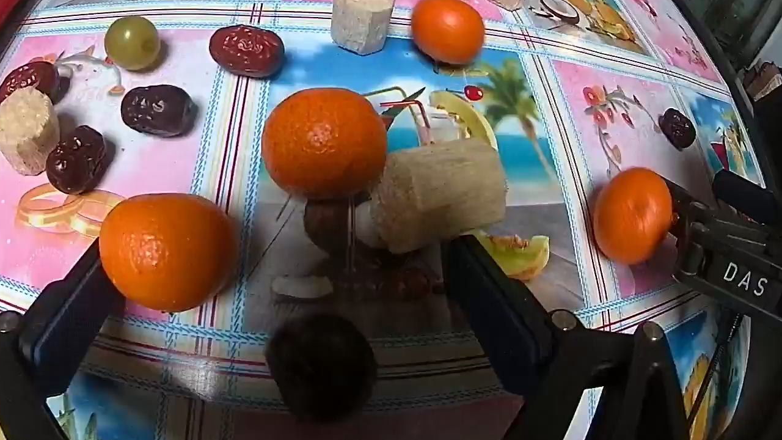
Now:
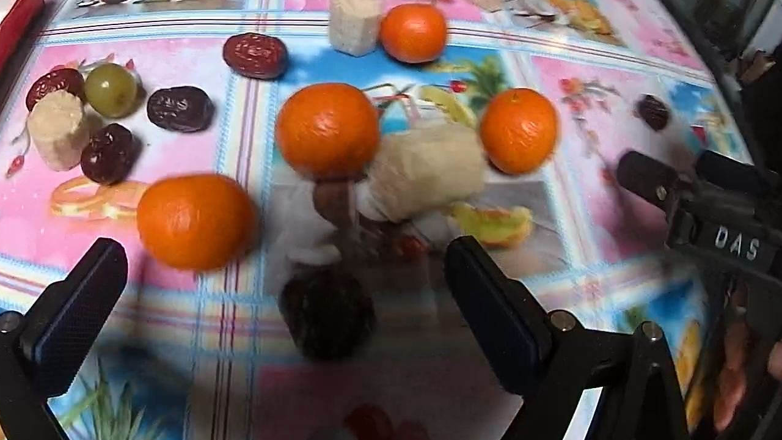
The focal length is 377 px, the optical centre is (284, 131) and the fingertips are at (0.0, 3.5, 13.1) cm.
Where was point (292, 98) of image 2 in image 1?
[283, 104]
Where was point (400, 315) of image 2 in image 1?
[397, 361]
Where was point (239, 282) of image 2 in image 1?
[216, 315]
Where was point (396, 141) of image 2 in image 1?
[404, 160]
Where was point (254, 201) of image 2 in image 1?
[235, 222]
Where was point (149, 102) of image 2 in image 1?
[123, 103]
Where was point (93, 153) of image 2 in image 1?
[58, 159]
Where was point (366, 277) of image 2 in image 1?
[361, 315]
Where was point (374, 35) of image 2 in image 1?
[383, 31]
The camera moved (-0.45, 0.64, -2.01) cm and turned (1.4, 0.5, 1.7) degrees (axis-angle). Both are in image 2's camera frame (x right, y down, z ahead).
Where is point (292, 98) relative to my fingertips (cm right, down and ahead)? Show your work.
In image 1: (283, 104)
Lens distortion: small
With the camera's turn undone = (283, 104) rotated by (-1.4, -0.5, -1.7) degrees = (279, 113)
Shift in y = 113 - 98 = 15 px
Pixels from centre = 113 - 131 = -18 px
Depth = (focal length × move down - pixels from centre × move ahead) / shift = (377 × 0.64 - (-18) × (-2.01)) / 15 = (241.28 - 36.18) / 15 = 205.1 / 15 = 13.7 cm
Right of the camera = (x - centre x) × depth / focal length = (292 - 284) × 13.7 / 377 = 0.3 cm
Down from the camera = (y - centre y) × depth / focal length = (98 - 131) × 13.7 / 377 = -1.2 cm
From the fingertips = (right, down, depth) - fingertips = (0.3, -1.2, 13.7) - (0.0, 3.5, 13.1) = (0.3, -4.7, 0.6) cm
Would the fingertips close on that exact spot? no
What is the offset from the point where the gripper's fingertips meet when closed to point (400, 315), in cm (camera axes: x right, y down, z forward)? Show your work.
In image 1: (397, 361)
Lens distortion: too large to triangulate
Estimated depth ≈ 11.2 cm
Right of the camera ≈ 3.9 cm
Down from the camera ≈ 6.2 cm
From the fingertips = (right, down, depth) - fingertips = (3.9, 6.2, 11.2) - (0.0, 3.5, 13.1) = (3.9, 2.7, -1.9) cm
Would the fingertips close on that exact spot? no
